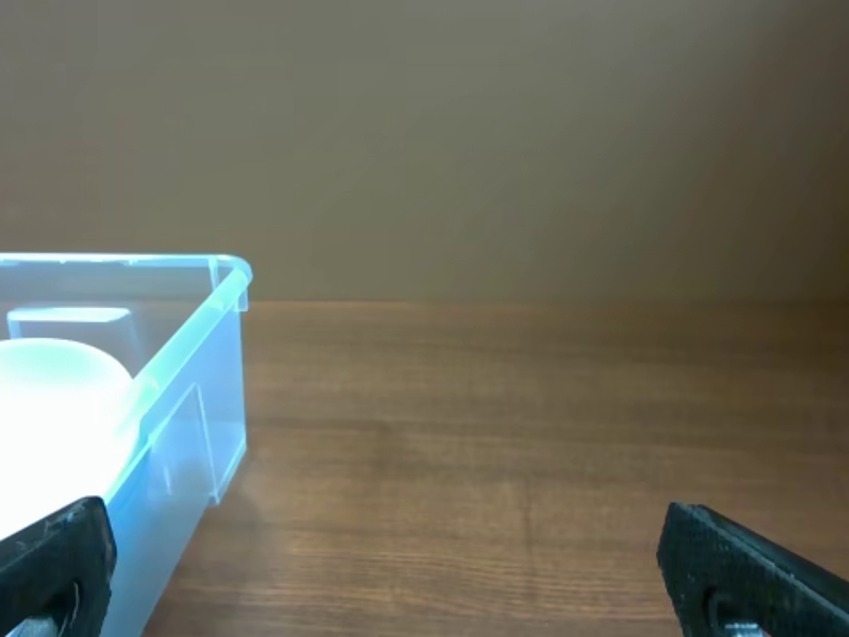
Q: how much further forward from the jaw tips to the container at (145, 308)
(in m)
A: ~0.288 m
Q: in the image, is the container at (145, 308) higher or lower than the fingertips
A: Higher
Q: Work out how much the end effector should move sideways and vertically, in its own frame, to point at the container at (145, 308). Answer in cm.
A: Left 17.8 cm and down 8.8 cm
